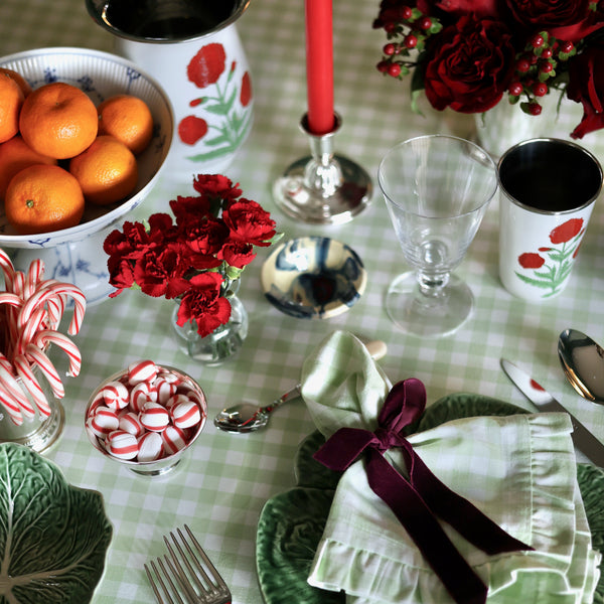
| the silver candlestick_width (mm) | 89 |
| the wine glass depth from viewpoint (mm) | 809 |
| distance camera to the burgundy velvet ribbon (mm) | 750 |
| the wine glass longest dimension (mm) | 141 |
